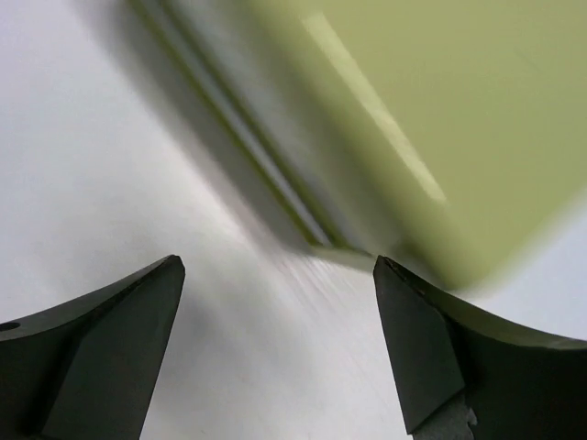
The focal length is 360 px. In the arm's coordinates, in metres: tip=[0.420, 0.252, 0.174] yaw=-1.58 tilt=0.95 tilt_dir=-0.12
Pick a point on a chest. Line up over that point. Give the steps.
Chest: at (413, 110)
Spot straight below the gripper: (256, 254)
Error right in the image ≈ 0.036 m
Error up in the image ≈ 0.050 m
Image right, in the arm's axes = (cos(yaw), sin(yaw)) = (cos(-1.58), sin(-1.58)) = (-0.009, -1.000)
Image up, in the arm's axes = (-sin(yaw), cos(yaw)) = (1.000, -0.009)
Move = error right × image right + error up × image up = 0.036 × (-0.009, -1.000) + 0.050 × (1.000, -0.009) = (0.050, -0.036) m
Goal = tip + move = (0.420, 0.252) + (0.050, -0.036) = (0.470, 0.216) m
Distance to move = √(0.050² + (-0.036)²) = 0.062 m
Lined up already (within 0.02 m)? 0.062 ≥ 0.02, so no
